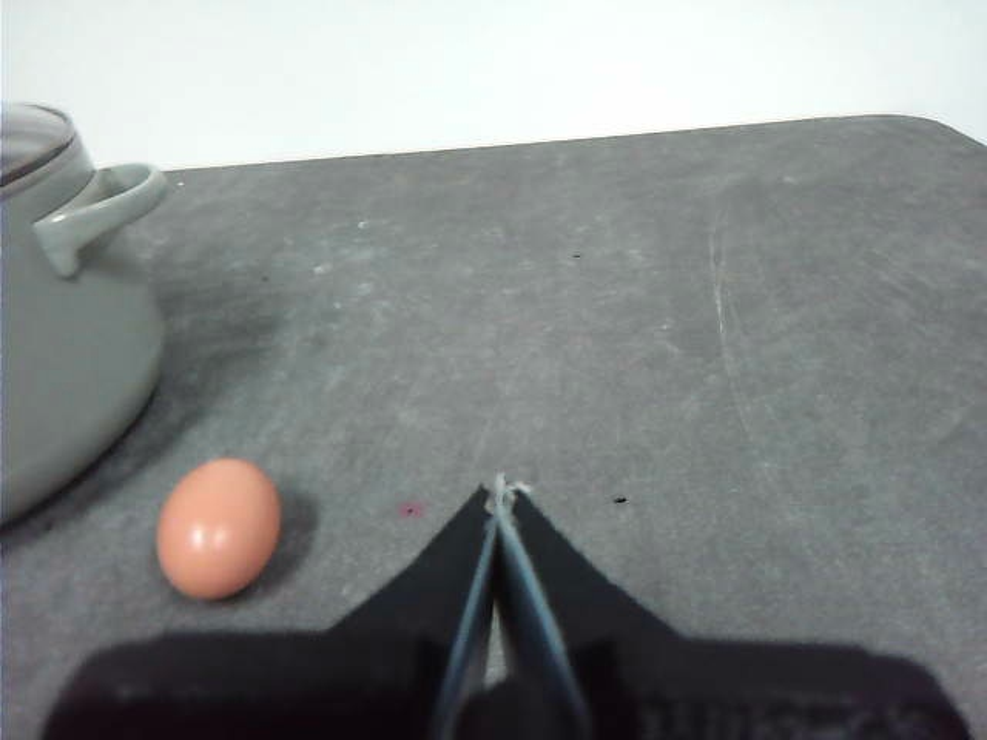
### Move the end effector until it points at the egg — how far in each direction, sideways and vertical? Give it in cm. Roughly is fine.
10 to the left / 7 down

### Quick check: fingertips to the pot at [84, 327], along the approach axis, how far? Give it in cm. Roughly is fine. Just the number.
17

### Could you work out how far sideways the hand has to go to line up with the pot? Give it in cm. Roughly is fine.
18 to the left

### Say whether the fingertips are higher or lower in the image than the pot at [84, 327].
lower

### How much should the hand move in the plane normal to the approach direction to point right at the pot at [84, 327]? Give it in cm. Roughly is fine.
18 to the left / 2 down

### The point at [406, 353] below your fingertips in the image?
no

